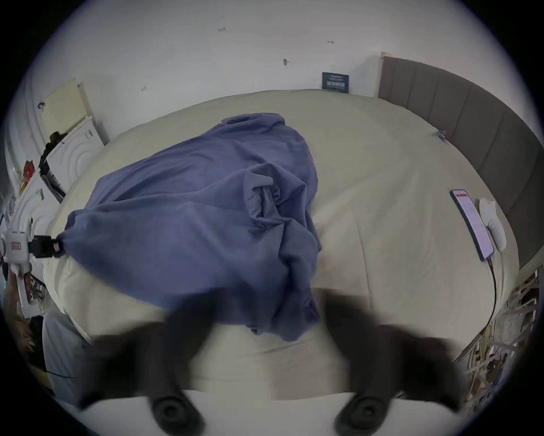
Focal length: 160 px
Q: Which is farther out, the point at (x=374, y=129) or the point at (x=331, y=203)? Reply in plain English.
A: That's the point at (x=374, y=129).
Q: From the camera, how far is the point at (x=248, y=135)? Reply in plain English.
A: Around 28.0 cm.
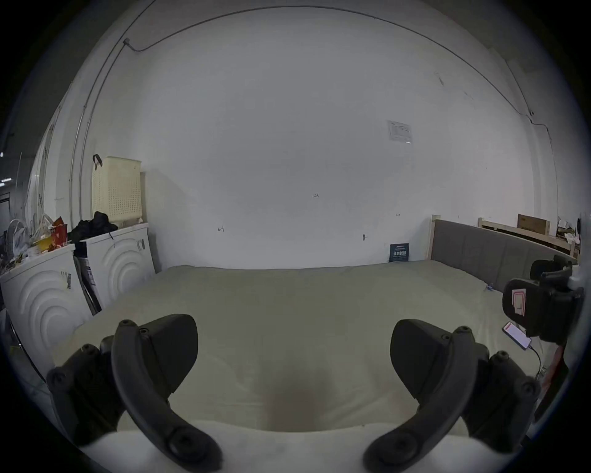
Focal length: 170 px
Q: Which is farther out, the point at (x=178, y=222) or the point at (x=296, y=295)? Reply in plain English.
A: That's the point at (x=178, y=222).
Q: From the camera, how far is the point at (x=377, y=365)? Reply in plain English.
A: Around 35.1 cm.
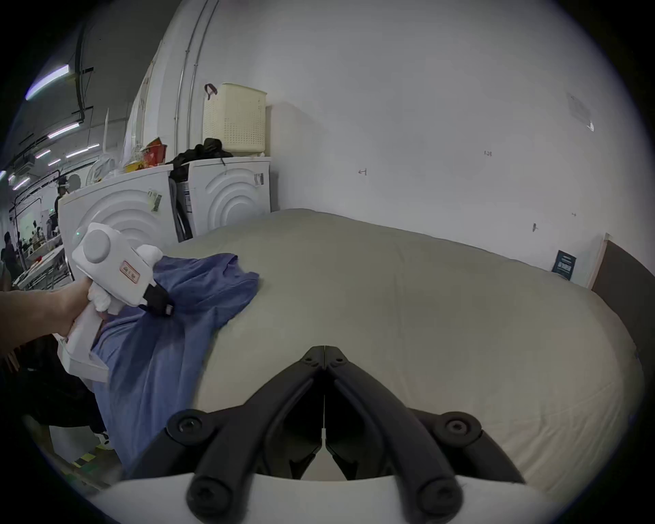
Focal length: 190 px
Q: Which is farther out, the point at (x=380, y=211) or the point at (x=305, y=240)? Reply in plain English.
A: That's the point at (x=380, y=211).
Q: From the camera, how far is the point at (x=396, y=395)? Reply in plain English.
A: Around 19.8 cm.
